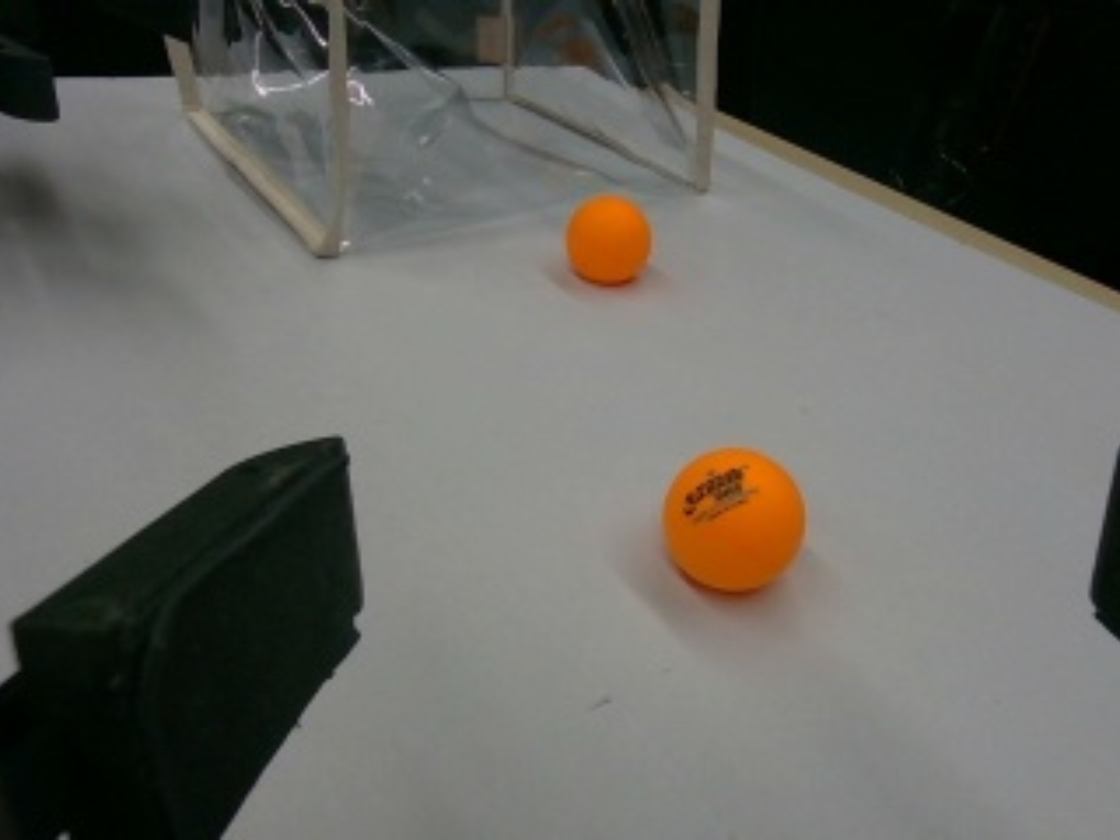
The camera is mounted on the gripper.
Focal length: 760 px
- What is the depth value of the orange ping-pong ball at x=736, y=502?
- 19.8 cm
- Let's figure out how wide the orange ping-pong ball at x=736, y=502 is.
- 3.8 cm
